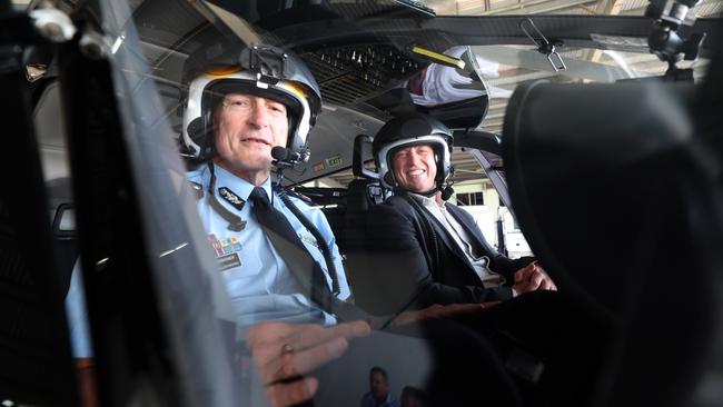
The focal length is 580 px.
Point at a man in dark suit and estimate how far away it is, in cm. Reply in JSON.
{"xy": [431, 230], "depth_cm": 180.1}
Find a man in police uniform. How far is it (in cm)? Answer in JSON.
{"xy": [246, 168], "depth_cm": 131.0}
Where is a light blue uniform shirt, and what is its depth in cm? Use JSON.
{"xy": [253, 268], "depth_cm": 113.9}
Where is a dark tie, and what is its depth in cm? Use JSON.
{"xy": [298, 257], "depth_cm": 129.9}
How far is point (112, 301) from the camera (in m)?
0.701
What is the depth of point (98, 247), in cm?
70.2
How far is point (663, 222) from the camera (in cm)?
51.4
